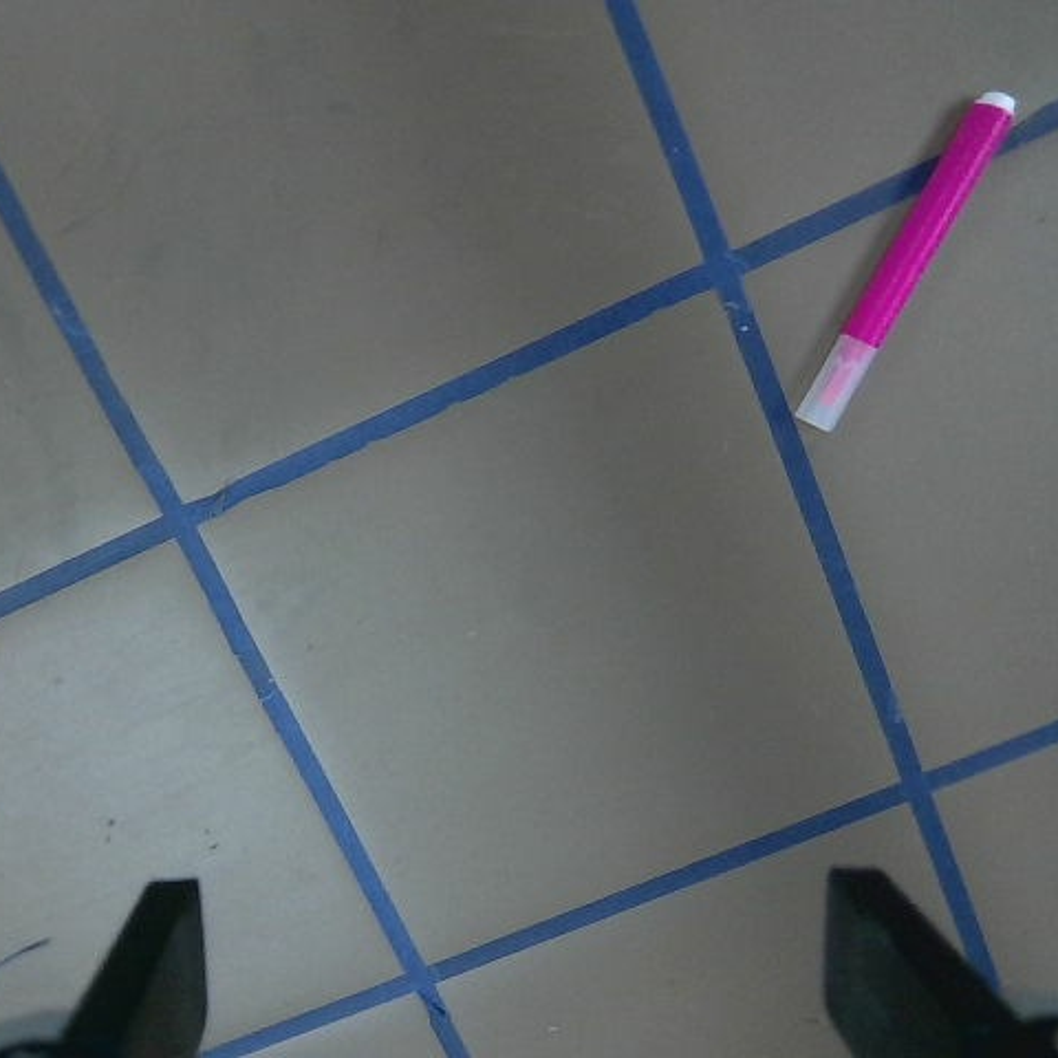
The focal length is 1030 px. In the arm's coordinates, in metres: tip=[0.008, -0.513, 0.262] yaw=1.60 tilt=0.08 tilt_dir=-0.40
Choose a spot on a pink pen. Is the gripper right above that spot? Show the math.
Pink pen: at (984, 131)
Spot straight below the gripper: (484, 548)
Gap right in the picture ≈ 0.182 m
Gap up in the picture ≈ 0.154 m
Picture right, in the arm's axes = (cos(yaw), sin(yaw)) = (cos(1.60), sin(1.60)) = (-0.029, 1.000)
Picture up, in the arm's axes = (-sin(yaw), cos(yaw)) = (-1.000, -0.029)
Move = gap right * picture right + gap up * picture up = 0.182 * (-0.029, 1.000) + 0.154 * (-1.000, -0.029) = (-0.159, 0.178) m
Goal = tip + move = (0.008, -0.513) + (-0.159, 0.178) = (-0.151, -0.335) m
Length of the move = sqrt((-0.159)^2 + 0.178^2) = 0.239 m
Lined up (within 0.02 m)? 0.239 >= 0.02, so no
